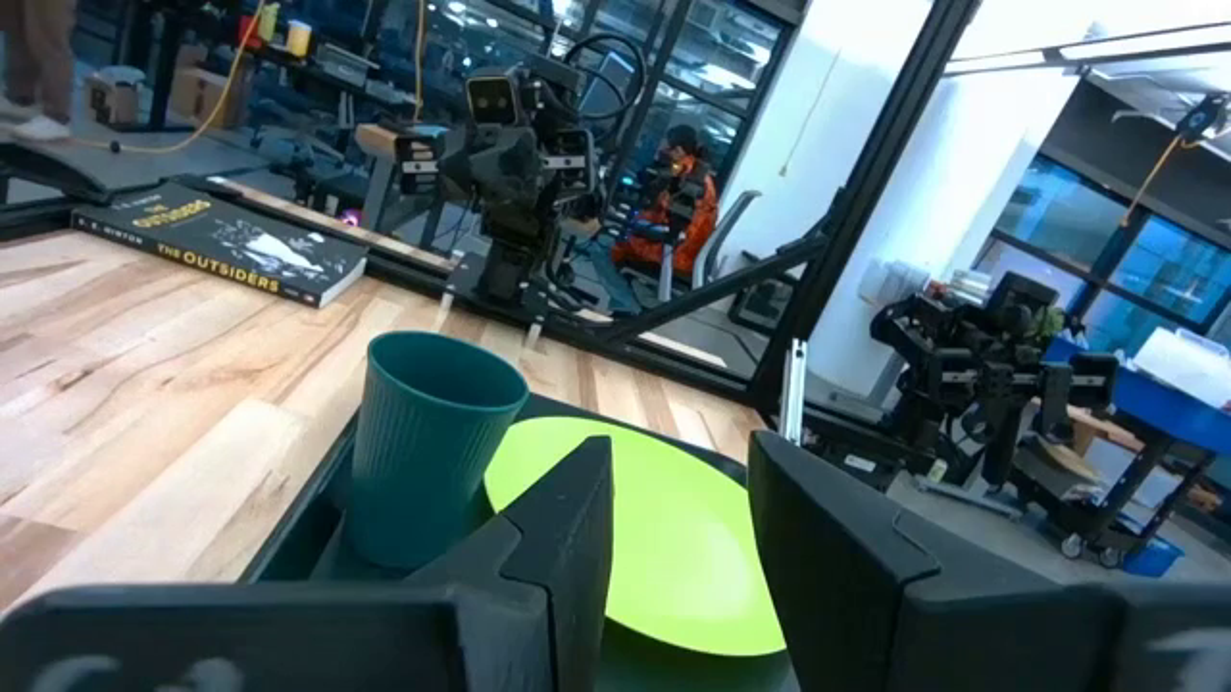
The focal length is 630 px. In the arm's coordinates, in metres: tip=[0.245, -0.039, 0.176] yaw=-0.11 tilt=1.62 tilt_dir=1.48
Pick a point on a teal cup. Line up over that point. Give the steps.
Teal cup: at (416, 429)
Spot straight below the gripper: below the picture
Error right in the picture ≈ -0.070 m
Error up in the picture ≈ 0.158 m
Picture right, in the arm's axes = (cos(yaw), sin(yaw)) = (cos(-0.11), sin(-0.11)) = (0.994, -0.110)
Picture up, in the arm's axes = (-sin(yaw), cos(yaw)) = (0.110, 0.994)
Move = error right × picture right + error up × picture up = -0.070 × (0.994, -0.110) + 0.158 × (0.110, 0.994) = (-0.052, 0.165) m
Target = tip + move = (0.245, -0.039) + (-0.052, 0.165) = (0.193, 0.126) m
Distance to move = √((-0.052)² + 0.165²) = 0.173 m
Lined up already (within 0.02 m)? 0.173 ≥ 0.02, so no
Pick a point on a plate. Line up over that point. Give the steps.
Plate: at (685, 593)
Spot straight below the gripper: below the picture
Error right in the picture ≈ 0.110 m
Error up in the picture ≈ 0.235 m
Picture right, in the arm's axes = (cos(yaw), sin(yaw)) = (cos(-0.11), sin(-0.11)) = (0.994, -0.110)
Picture up, in the arm's axes = (-sin(yaw), cos(yaw)) = (0.110, 0.994)
Move = error right × picture right + error up × picture up = 0.110 × (0.994, -0.110) + 0.235 × (0.110, 0.994) = (0.135, 0.221) m
Target = tip + move = (0.245, -0.039) + (0.135, 0.221) = (0.380, 0.182) m
Distance to move = √(0.135² + 0.221²) = 0.259 m
Lined up already (within 0.02 m)? 0.259 ≥ 0.02, so no
